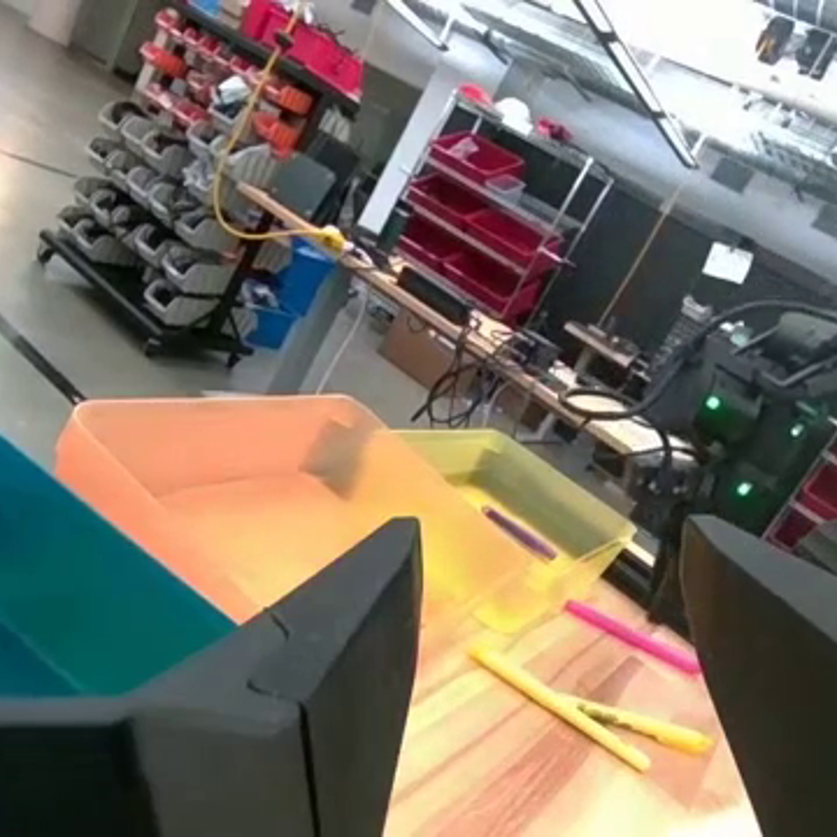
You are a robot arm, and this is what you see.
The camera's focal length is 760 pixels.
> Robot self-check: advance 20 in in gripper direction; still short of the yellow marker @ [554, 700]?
no
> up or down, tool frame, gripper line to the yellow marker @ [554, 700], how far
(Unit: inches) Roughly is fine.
down: 11 in
